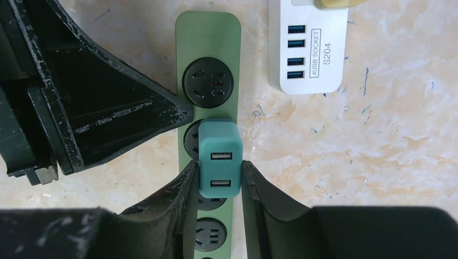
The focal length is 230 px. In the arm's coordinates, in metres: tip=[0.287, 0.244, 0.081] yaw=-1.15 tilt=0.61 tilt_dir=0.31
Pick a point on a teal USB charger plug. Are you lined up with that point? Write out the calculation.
Teal USB charger plug: at (219, 156)
Where the gripper would land if it went straight down: (222, 163)
Error right in the picture ≈ -0.003 m
Error up in the picture ≈ 0.008 m
Picture right, in the arm's axes = (cos(yaw), sin(yaw)) = (cos(-1.15), sin(-1.15)) = (0.408, -0.913)
Picture up, in the arm's axes = (-sin(yaw), cos(yaw)) = (0.913, 0.408)
Move = error right * picture right + error up * picture up = -0.003 * (0.408, -0.913) + 0.008 * (0.913, 0.408) = (0.006, 0.006) m
Goal = tip + move = (0.287, 0.244) + (0.006, 0.006) = (0.293, 0.250) m
Distance to move = sqrt(0.006^2 + 0.006^2) = 0.008 m
Lined up (within 0.02 m)? 0.008 < 0.02, so yes
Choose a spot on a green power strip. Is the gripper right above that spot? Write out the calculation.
Green power strip: at (208, 40)
Where the gripper would land if it went straight down: (222, 163)
Error right in the picture ≈ -0.008 m
Error up in the picture ≈ 0.077 m
Picture right, in the arm's axes = (cos(yaw), sin(yaw)) = (cos(-1.15), sin(-1.15)) = (0.408, -0.913)
Picture up, in the arm's axes = (-sin(yaw), cos(yaw)) = (0.913, 0.408)
Move = error right * picture right + error up * picture up = -0.008 * (0.408, -0.913) + 0.077 * (0.913, 0.408) = (0.067, 0.039) m
Goal = tip + move = (0.287, 0.244) + (0.067, 0.039) = (0.354, 0.283) m
Distance to move = sqrt(0.067^2 + 0.039^2) = 0.078 m
Lined up (within 0.02 m)? 0.078 >= 0.02, so no
